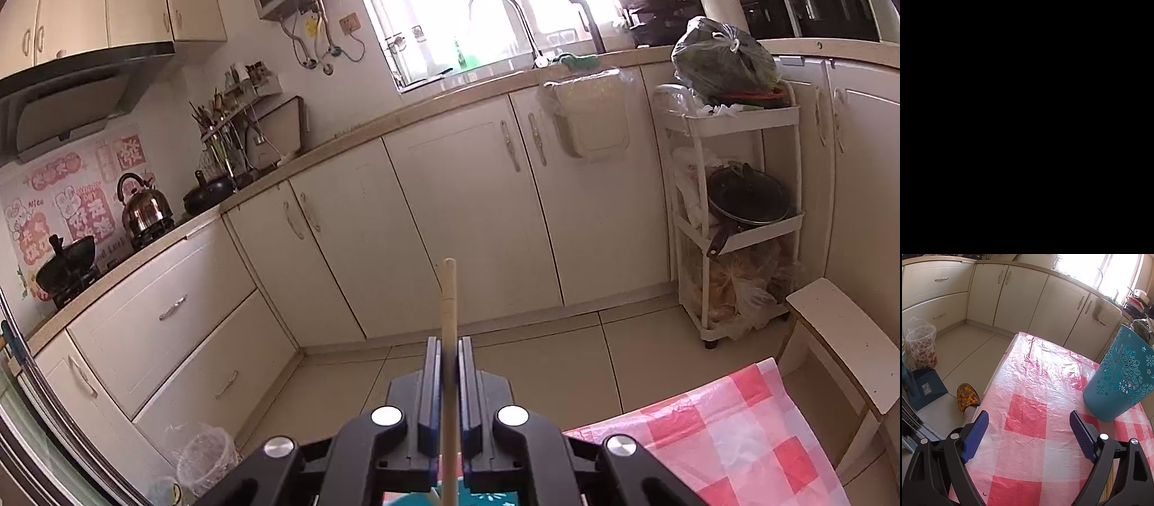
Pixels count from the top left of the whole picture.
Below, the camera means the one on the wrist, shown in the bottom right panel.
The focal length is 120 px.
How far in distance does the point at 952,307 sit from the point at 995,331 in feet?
1.773

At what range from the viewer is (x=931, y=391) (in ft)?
1.683

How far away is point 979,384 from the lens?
0.698 metres

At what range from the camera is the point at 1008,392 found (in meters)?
0.168

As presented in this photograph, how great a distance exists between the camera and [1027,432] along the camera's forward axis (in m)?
0.139

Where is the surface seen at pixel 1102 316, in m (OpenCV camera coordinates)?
(0.580, -0.501, 0.704)

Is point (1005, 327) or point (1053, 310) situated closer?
point (1053, 310)

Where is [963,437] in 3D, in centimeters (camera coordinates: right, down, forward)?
(-4.5, 4.0, 6.8)

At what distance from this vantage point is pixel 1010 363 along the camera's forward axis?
0.684 feet

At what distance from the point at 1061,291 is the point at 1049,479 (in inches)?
43.57

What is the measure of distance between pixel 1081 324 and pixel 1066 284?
382mm

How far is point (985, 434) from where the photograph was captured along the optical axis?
11.7 centimetres

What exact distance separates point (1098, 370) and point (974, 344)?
1007 millimetres

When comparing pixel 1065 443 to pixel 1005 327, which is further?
pixel 1005 327

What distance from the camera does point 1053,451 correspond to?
0.130m

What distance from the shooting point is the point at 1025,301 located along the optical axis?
2.920ft
